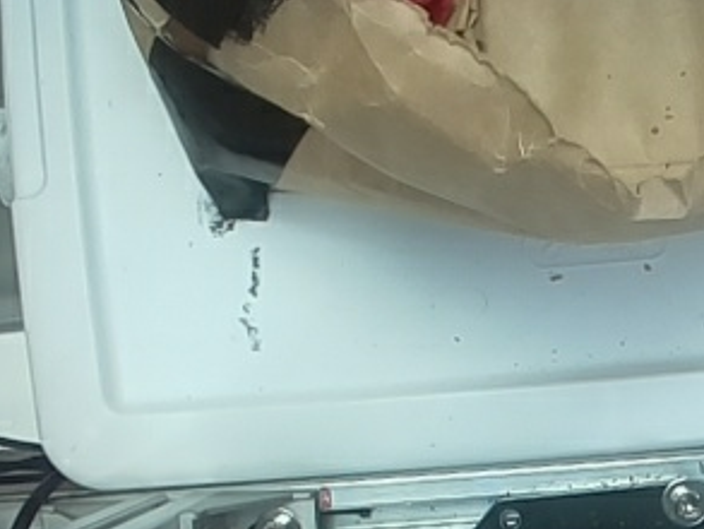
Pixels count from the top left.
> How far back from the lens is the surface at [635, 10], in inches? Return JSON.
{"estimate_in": 10.8}
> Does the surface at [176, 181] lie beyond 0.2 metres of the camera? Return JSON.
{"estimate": true}
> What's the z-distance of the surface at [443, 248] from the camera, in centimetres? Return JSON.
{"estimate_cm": 28.4}
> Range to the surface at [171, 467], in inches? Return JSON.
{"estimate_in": 11.4}
